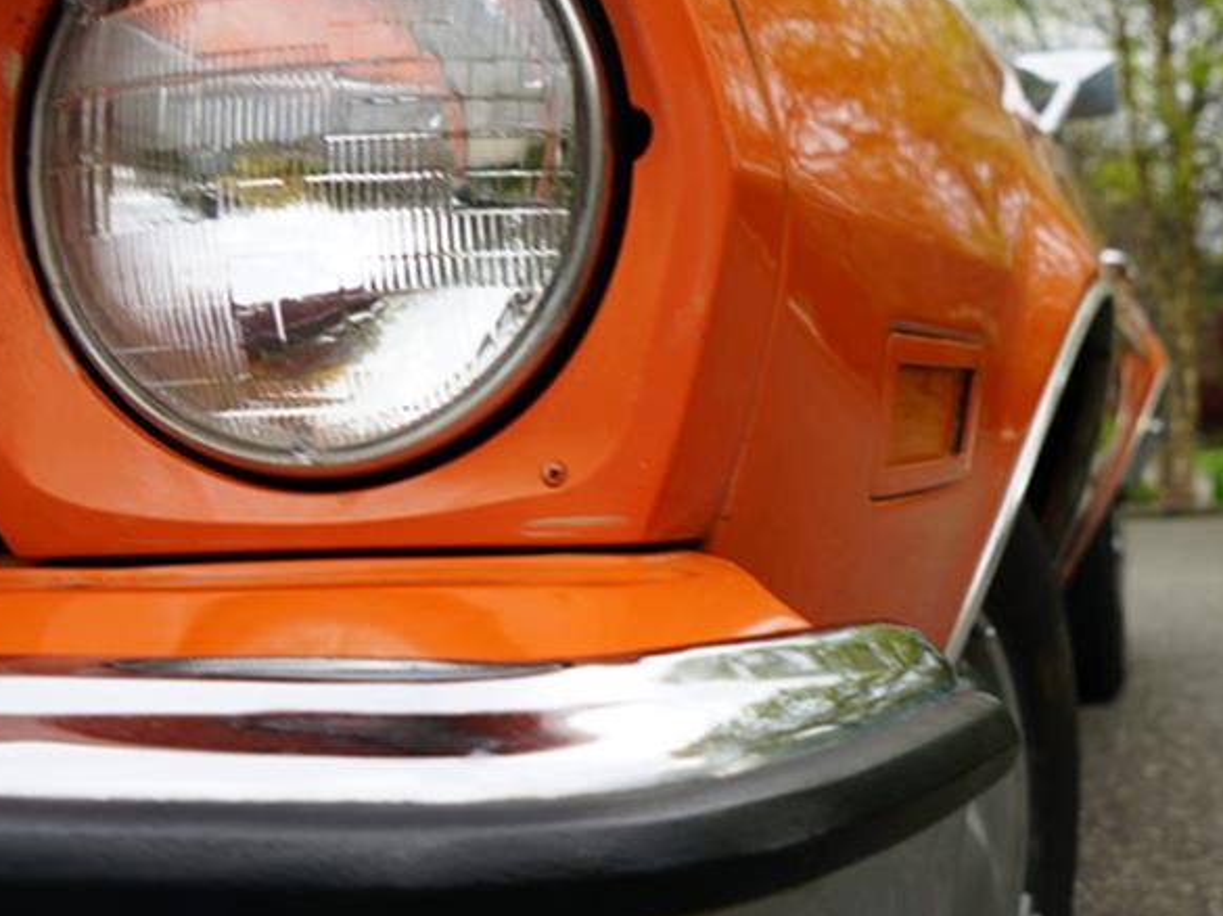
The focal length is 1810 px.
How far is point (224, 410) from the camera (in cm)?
78.3
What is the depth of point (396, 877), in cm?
62.1
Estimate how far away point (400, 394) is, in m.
0.78
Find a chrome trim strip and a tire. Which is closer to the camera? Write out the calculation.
Chrome trim strip: at (1025, 467), depth ~ 113.1 cm
Tire: at (1044, 881), depth ~ 134.3 cm
Compare the depths: 113.1 < 134.3
Answer: chrome trim strip
